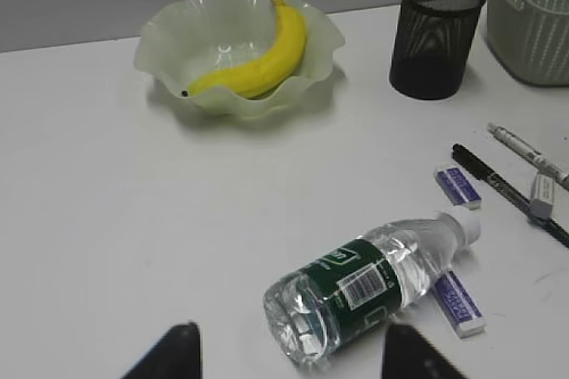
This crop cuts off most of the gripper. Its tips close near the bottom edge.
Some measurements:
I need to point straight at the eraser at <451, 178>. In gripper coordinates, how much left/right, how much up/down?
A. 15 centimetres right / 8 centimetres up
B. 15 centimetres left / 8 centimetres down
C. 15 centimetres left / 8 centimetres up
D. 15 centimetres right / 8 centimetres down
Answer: D
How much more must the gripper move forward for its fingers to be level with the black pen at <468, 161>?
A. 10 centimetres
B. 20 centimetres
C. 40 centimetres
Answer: C
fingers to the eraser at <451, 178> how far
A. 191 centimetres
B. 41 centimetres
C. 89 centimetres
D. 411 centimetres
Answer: B
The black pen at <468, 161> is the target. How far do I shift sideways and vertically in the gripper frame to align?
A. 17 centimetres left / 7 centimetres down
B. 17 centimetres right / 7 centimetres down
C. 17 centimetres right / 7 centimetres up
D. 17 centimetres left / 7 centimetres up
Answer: B
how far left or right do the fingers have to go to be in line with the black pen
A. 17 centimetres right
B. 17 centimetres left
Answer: A
